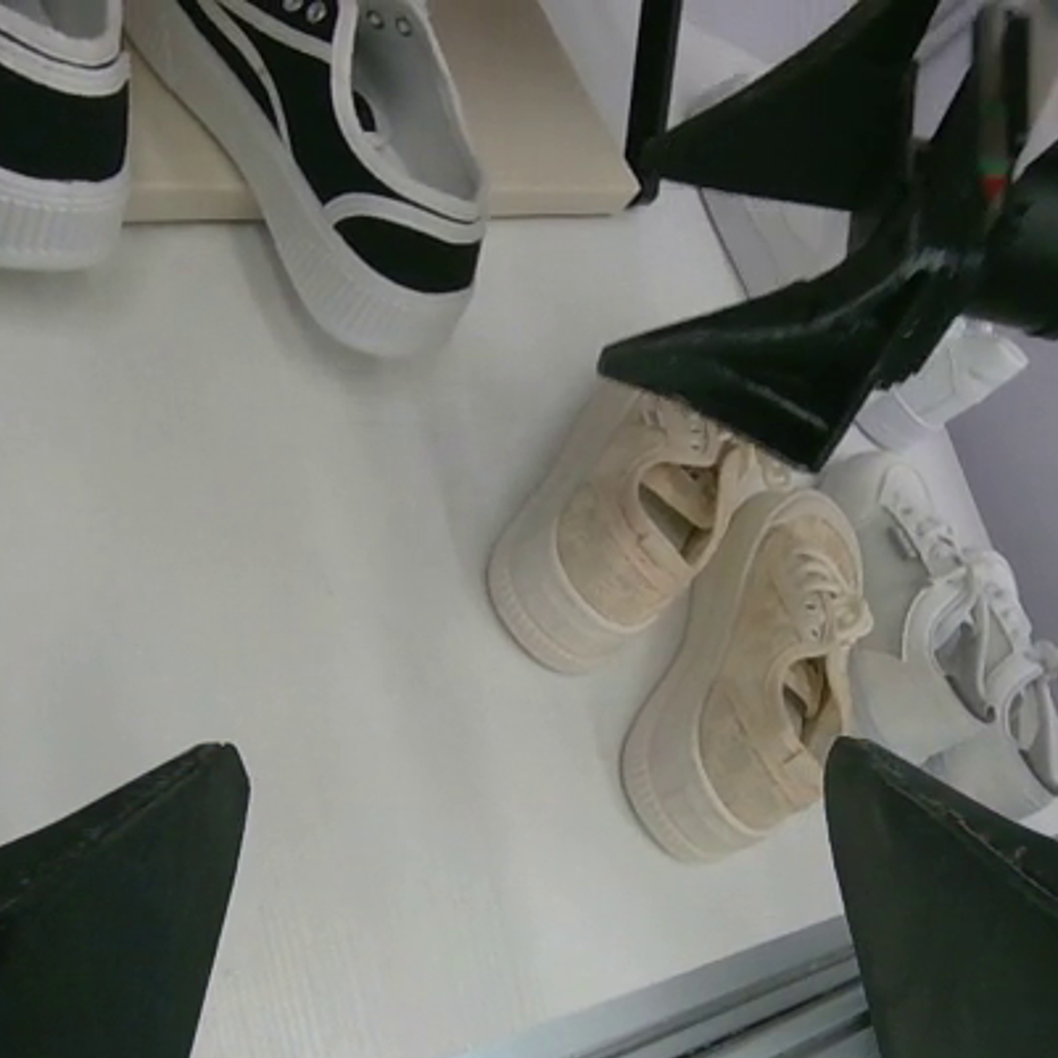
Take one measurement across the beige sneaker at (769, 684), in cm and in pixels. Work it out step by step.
Actual size ≈ 8.9 cm
Endpoints: (684, 646), (850, 721)
Apparent size = √((850 - 684)² + (721 - 646)²) = 182 px
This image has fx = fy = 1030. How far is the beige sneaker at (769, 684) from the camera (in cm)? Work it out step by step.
Distance = focal length · actual size / apparent size = 1030 · 8.9 / 182 = 50.4 cm
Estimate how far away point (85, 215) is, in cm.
35.0
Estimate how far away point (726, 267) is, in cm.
73.8
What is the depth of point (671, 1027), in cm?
47.2
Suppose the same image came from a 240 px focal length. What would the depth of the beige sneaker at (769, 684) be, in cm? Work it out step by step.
Distance = focal length · actual size / apparent size = 240 · 8.9 / 182 = 11.7 cm
